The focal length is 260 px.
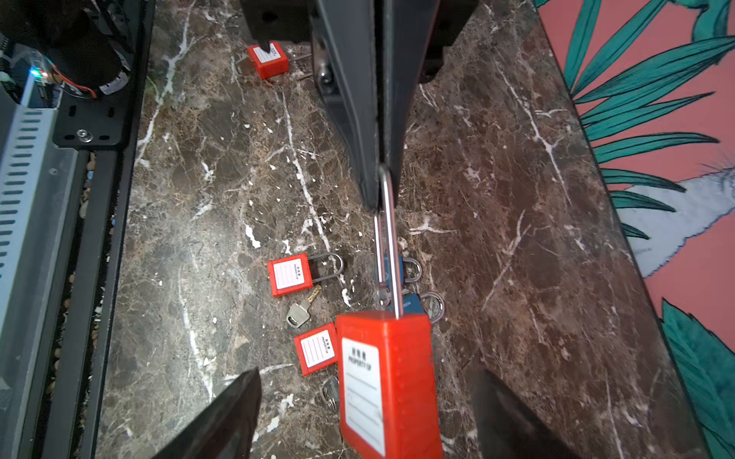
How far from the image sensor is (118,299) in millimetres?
278

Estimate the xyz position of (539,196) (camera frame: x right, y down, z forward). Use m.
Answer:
(0.280, -0.059, 0.413)

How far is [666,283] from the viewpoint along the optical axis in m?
0.40

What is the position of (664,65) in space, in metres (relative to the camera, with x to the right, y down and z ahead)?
(0.453, -0.242, 0.390)

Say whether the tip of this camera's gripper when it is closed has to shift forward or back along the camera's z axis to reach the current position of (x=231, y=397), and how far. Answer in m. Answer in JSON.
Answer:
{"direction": "back", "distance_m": 0.018}

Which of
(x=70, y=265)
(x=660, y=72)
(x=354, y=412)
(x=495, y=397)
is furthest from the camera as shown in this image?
(x=660, y=72)

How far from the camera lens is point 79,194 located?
0.30 m

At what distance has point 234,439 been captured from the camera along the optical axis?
0.254 ft

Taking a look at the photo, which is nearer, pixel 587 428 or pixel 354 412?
pixel 354 412

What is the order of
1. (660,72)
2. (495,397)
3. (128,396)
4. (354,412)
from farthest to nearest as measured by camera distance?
(660,72) → (128,396) → (354,412) → (495,397)

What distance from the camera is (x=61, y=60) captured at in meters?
0.28

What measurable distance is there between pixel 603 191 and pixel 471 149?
242 mm

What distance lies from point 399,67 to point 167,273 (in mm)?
322

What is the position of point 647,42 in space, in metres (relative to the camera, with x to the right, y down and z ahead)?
(0.445, -0.287, 0.408)

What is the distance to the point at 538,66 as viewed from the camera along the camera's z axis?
19.66 inches

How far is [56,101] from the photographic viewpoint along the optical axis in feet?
1.08

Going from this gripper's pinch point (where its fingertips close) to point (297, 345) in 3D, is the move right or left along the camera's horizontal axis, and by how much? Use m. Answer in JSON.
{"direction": "left", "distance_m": 0.071}

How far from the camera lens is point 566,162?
44.2cm

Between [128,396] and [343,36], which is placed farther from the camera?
[128,396]

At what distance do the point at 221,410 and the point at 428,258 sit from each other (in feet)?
1.01

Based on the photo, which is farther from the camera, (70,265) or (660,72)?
(660,72)

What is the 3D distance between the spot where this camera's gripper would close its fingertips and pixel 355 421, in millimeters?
13

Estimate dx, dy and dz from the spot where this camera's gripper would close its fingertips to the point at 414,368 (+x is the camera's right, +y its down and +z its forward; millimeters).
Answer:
(17, -10, -11)

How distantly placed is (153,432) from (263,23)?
34.2 centimetres

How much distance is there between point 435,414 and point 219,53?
1.620ft

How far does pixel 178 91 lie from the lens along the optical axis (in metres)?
0.36

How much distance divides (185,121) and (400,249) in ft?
1.08
